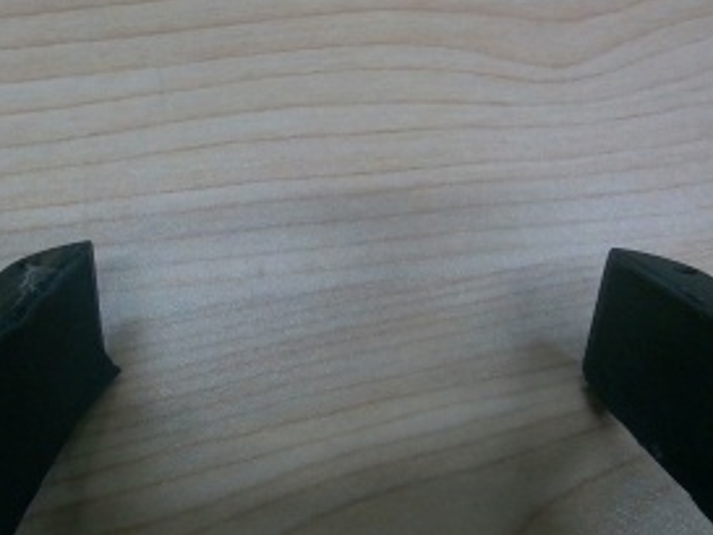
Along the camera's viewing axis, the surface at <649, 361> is 81 millimeters out.
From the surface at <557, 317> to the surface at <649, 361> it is 28 millimeters.
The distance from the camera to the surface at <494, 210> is 117 millimeters.
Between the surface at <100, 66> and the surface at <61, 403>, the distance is 83 millimeters.
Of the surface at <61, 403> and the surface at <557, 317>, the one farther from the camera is the surface at <557, 317>.
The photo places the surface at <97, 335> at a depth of 83 millimeters.
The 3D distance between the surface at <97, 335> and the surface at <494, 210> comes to 78 millimeters.
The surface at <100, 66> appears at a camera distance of 123 millimeters.
